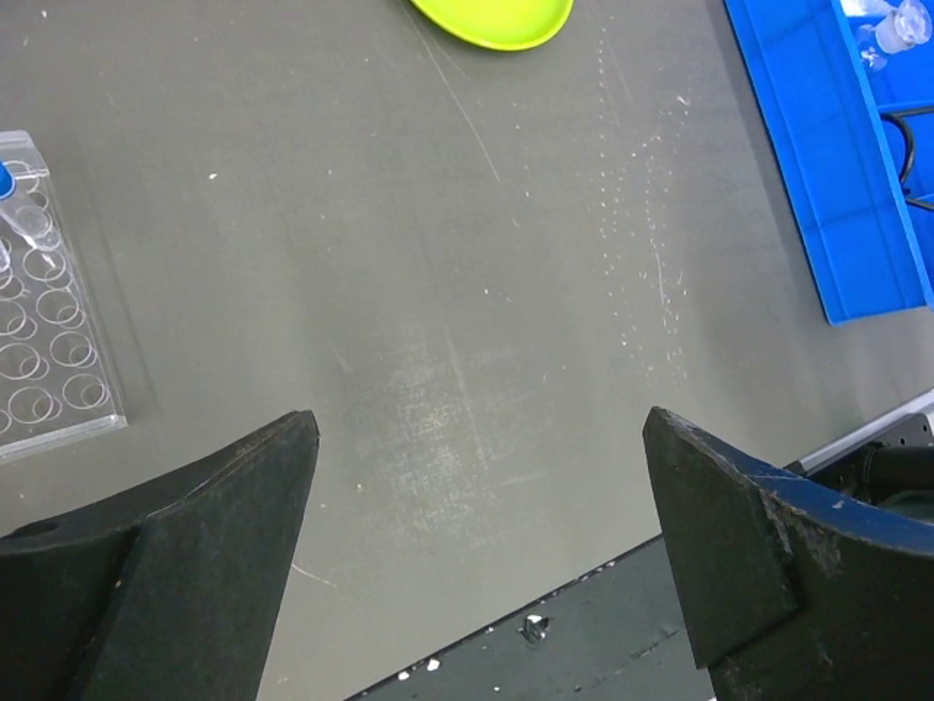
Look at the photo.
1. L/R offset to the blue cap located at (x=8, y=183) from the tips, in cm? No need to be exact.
Left: 17 centimetres
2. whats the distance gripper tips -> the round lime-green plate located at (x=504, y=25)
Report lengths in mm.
343 millimetres
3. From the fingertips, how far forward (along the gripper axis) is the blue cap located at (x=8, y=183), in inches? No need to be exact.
4 inches
